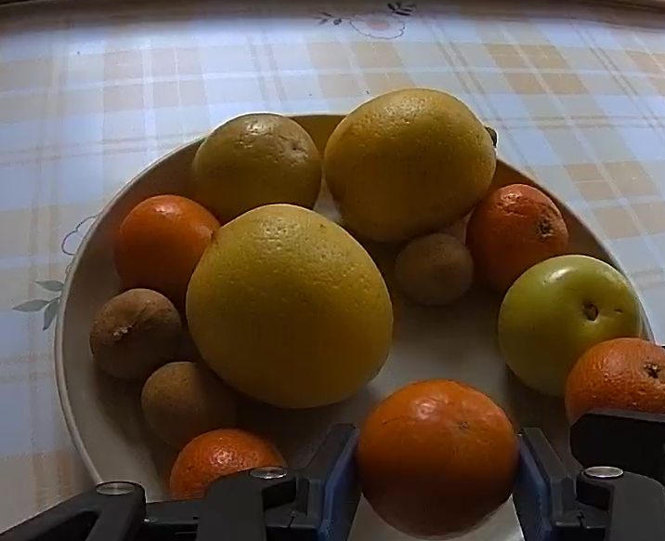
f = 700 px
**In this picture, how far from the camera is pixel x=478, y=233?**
244 mm

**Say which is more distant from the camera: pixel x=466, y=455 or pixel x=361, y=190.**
pixel x=361, y=190

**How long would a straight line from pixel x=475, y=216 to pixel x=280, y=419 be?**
101 mm

